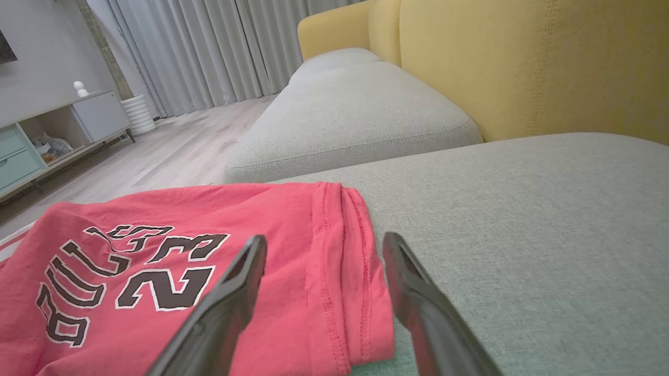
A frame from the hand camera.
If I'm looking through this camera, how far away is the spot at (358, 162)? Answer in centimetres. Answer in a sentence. In camera coordinates, the spot at (358, 162) has a depth of 58.3cm.
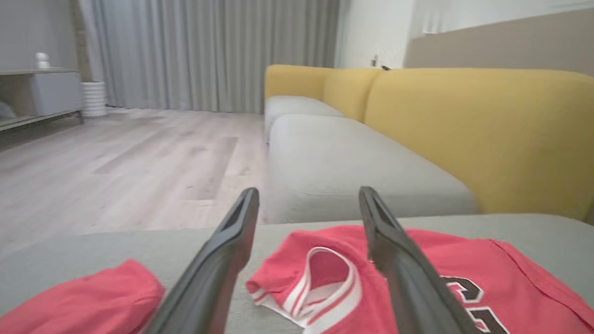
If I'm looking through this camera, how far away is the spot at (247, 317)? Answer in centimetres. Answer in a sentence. In camera coordinates, the spot at (247, 317) has a depth of 23.9cm.
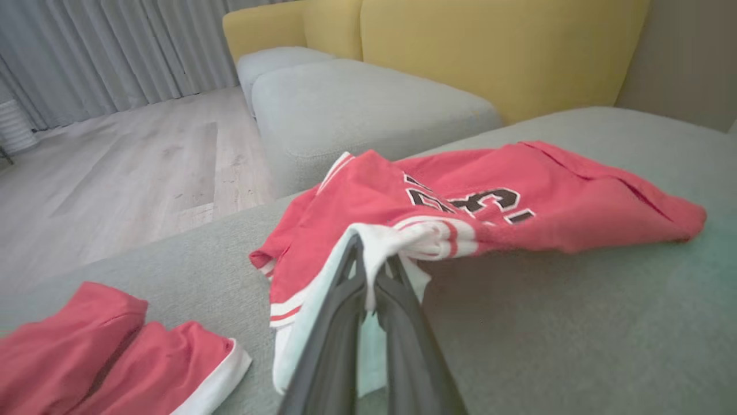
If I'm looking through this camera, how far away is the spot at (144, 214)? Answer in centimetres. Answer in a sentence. In camera coordinates, the spot at (144, 214) has a depth of 107.8cm.
